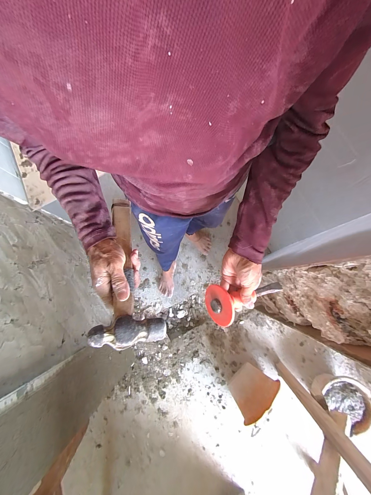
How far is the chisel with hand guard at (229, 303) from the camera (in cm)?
42.5
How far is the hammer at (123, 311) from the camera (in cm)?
36.2
